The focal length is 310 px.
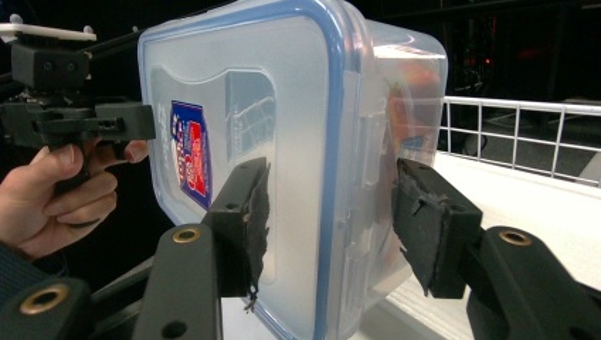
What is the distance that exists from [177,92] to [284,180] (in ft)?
0.403

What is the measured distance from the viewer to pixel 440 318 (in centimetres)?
16.2

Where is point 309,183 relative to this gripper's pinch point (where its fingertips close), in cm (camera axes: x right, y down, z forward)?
(-0.6, -0.2, -2.0)

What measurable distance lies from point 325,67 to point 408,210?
4.8 centimetres

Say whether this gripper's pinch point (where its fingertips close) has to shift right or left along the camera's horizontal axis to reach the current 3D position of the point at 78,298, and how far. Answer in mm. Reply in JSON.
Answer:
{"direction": "left", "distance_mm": 47}

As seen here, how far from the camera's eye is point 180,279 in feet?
0.176

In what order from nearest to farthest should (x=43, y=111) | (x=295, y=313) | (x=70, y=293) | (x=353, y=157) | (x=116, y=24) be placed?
(x=70, y=293) < (x=353, y=157) < (x=295, y=313) < (x=43, y=111) < (x=116, y=24)

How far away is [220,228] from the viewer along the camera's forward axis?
0.234ft

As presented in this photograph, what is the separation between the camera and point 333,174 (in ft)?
0.275

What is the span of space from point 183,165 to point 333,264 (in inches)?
5.78

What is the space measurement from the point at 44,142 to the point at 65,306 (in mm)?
203

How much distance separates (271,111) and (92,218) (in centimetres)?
23.7

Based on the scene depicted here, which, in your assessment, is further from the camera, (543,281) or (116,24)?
(116,24)

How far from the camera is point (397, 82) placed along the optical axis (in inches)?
3.73

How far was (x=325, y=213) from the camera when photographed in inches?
3.48

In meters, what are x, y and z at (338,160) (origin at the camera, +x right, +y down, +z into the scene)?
(0.010, -0.002, 0.082)

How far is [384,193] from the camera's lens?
4.12 inches

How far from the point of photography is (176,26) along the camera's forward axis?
175mm

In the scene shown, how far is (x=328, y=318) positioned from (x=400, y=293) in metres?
0.103

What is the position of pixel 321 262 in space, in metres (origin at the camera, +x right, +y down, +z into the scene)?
(0.006, 0.028, 0.093)

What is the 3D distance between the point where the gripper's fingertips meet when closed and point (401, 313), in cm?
10.8

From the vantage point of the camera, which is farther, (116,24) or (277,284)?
(116,24)

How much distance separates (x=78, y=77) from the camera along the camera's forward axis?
0.251m

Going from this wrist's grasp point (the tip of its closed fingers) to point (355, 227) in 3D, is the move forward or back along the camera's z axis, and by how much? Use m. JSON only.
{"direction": "back", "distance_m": 0.020}

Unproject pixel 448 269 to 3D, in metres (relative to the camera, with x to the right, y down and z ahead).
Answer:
(0.037, 0.025, 0.076)

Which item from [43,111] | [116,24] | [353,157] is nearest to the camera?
[353,157]

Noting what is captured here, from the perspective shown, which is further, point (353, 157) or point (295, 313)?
point (295, 313)
